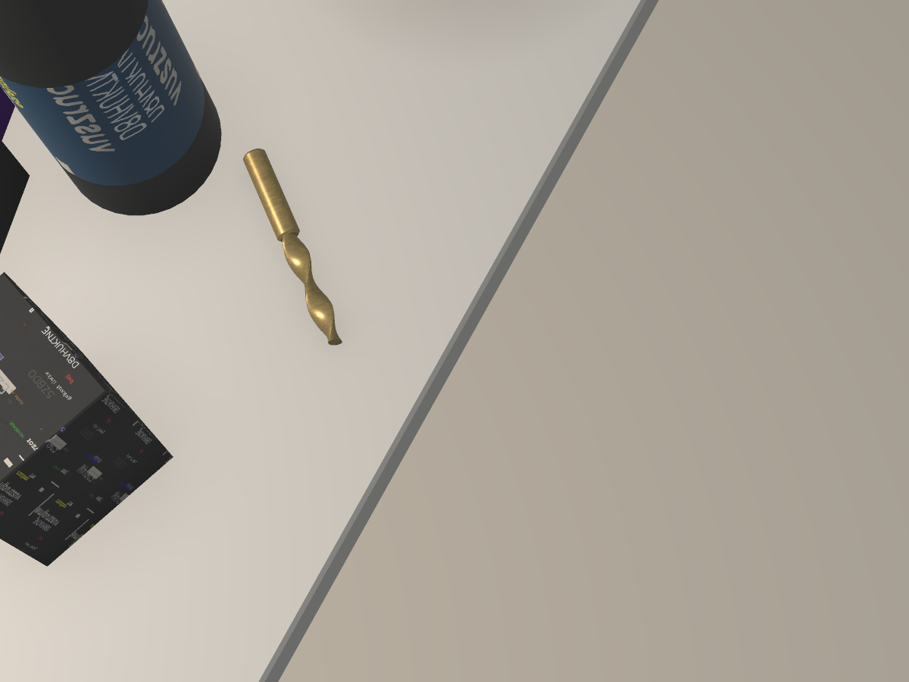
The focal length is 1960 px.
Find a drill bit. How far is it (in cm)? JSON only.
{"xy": [290, 239], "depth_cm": 89.9}
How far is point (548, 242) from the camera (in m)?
1.60
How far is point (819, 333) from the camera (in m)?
1.56
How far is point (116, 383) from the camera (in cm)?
89.6
